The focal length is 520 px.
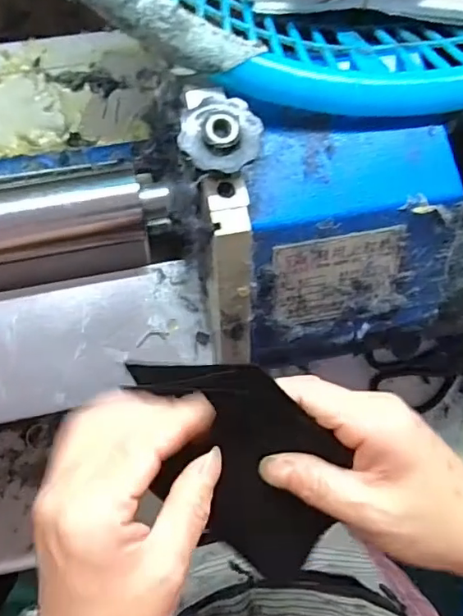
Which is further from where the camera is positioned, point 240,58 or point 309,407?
point 240,58

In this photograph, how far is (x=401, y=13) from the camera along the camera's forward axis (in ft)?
1.096

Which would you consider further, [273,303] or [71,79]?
[71,79]

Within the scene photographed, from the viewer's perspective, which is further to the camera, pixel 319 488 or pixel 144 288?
pixel 144 288

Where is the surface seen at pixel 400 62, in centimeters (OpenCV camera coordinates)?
(10.2, -15.1, 32.7)

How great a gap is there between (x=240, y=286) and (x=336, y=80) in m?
0.126

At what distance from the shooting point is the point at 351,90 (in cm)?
29.6

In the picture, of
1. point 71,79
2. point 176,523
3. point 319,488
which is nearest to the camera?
point 176,523

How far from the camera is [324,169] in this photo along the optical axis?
30.5 centimetres

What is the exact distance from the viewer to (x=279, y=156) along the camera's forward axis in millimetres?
302

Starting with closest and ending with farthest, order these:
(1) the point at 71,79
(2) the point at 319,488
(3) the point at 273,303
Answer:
(2) the point at 319,488
(3) the point at 273,303
(1) the point at 71,79

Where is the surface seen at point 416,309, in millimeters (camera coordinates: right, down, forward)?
(120, 0, 361)

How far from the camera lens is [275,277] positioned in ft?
1.031

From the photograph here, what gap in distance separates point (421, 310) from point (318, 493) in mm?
167

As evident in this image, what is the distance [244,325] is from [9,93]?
14.93 inches

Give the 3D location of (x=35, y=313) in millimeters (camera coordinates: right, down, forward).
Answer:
(-133, 4, 339)

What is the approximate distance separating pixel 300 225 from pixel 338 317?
0.077 metres

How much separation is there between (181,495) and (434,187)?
0.732 feet

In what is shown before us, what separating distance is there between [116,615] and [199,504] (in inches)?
2.08

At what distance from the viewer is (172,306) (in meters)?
0.354

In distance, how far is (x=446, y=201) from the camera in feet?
1.037

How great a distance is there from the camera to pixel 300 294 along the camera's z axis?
328 mm

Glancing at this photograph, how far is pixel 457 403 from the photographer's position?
55.5 centimetres
